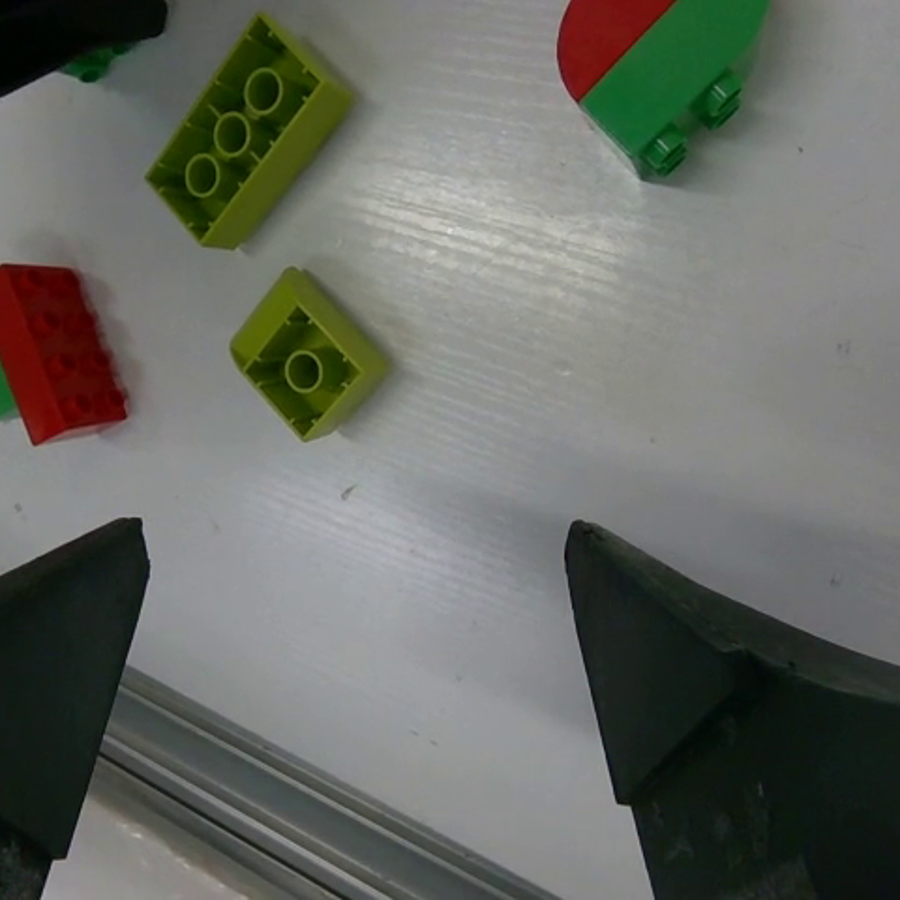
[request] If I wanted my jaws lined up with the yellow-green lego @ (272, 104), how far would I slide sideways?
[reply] Around 2.9 cm to the left.
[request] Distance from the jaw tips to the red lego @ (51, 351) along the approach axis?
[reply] The red lego @ (51, 351) is 11.1 cm ahead.
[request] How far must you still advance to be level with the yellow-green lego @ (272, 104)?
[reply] I'd say 14.2 cm.
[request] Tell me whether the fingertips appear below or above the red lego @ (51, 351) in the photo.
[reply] In the photo, the fingertips are below the red lego @ (51, 351).
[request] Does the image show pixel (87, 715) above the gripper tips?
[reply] No.
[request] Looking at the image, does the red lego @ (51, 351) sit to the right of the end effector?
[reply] No.
